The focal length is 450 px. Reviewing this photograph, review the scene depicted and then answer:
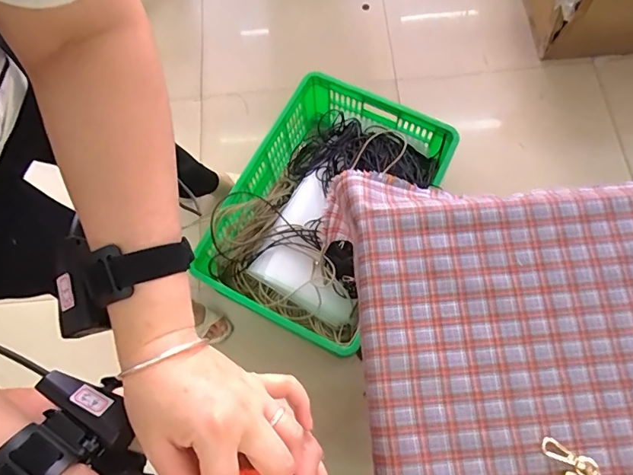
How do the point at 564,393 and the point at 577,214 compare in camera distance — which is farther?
the point at 577,214

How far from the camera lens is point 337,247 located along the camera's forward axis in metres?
1.043

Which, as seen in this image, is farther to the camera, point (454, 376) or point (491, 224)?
point (491, 224)

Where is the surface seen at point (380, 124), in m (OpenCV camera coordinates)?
(0.178, -0.312, 1.238)

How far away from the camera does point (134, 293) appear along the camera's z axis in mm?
285

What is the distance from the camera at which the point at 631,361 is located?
1.211 feet

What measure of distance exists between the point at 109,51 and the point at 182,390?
212mm

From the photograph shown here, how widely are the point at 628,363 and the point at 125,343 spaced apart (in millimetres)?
389

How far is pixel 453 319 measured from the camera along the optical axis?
381 millimetres

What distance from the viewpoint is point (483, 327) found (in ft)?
1.240

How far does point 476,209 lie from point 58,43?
34.5 cm

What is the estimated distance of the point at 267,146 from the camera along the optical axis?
1.137 m

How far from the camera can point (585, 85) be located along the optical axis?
137.6 centimetres

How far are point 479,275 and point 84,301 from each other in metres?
0.316

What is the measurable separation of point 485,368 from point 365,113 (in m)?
0.985

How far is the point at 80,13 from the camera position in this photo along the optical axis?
26.6 cm

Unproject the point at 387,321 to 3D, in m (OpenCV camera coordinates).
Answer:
(0.060, 0.071, 0.380)

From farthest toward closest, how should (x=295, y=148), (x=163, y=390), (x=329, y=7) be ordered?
(x=329, y=7)
(x=295, y=148)
(x=163, y=390)

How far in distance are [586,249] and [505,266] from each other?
7.5 cm

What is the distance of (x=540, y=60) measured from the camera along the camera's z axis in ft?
4.645

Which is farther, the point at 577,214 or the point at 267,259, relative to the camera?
the point at 267,259

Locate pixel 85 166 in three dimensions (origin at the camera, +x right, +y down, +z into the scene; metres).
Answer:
(-0.149, -0.046, 0.288)

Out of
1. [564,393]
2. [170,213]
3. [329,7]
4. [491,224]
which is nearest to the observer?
[170,213]
